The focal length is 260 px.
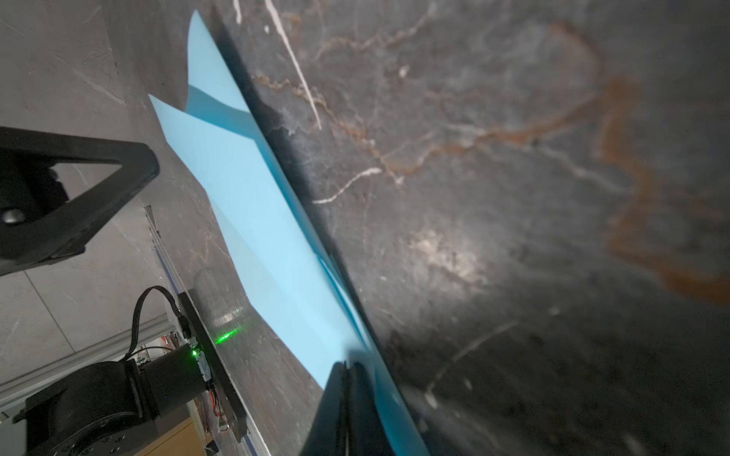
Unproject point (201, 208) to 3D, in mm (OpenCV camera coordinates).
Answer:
(-111, -15, 193)

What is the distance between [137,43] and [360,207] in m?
0.260

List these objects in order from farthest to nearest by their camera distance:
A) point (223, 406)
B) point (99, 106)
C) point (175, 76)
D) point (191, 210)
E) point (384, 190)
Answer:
point (99, 106) > point (223, 406) > point (191, 210) > point (175, 76) > point (384, 190)

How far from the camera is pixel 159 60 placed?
0.581 ft

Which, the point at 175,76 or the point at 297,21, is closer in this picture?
the point at 297,21

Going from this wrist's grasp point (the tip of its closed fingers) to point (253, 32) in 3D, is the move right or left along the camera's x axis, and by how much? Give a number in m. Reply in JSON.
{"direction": "left", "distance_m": 0.032}

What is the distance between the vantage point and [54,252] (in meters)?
0.134

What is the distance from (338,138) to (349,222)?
0.075 feet

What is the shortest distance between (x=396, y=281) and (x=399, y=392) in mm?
37

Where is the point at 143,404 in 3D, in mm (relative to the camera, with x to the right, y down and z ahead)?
(-220, 178, 275)

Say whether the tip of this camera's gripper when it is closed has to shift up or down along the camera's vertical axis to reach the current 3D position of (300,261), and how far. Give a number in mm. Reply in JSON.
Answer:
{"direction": "up", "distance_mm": 39}

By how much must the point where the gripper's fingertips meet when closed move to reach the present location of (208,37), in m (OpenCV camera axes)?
(-0.055, -0.122, 0.008)

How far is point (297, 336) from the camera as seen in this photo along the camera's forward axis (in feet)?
0.400

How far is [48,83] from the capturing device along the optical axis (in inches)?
13.43

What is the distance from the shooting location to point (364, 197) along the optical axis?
0.071 metres

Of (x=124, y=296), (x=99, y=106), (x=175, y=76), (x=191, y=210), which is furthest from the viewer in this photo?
(x=124, y=296)

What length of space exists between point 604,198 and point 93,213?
0.206m

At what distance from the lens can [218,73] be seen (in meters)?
0.104

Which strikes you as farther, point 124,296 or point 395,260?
point 124,296

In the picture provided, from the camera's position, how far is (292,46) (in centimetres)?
7.6

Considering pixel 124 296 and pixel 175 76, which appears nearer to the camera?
pixel 175 76

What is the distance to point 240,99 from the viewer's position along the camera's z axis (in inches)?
3.86

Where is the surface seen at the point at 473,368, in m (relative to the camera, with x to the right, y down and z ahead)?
(0.029, 0.031, 0.060)

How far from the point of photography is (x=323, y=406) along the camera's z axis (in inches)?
2.80

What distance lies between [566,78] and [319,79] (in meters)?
0.056

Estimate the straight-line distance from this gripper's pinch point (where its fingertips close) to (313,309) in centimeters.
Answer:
2.6

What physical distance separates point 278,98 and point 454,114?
6.3 cm
